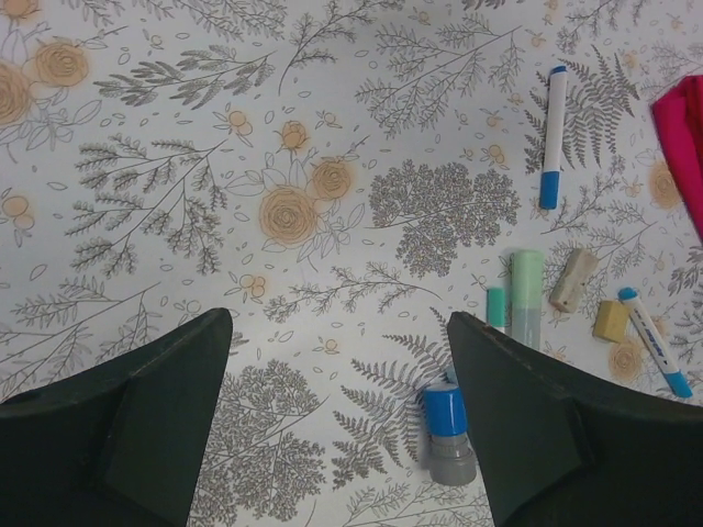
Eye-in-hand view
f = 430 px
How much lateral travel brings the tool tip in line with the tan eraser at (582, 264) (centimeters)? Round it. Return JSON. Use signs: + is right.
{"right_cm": 20}
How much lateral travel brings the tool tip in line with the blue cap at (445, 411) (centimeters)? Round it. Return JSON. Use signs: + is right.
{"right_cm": 7}
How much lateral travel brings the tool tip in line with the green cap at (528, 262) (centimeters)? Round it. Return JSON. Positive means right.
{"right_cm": 14}
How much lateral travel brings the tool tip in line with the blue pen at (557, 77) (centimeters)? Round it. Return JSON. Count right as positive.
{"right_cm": 18}
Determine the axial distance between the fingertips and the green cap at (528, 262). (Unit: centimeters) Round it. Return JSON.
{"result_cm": 13}
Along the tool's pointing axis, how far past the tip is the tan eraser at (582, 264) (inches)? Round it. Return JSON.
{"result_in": 6}
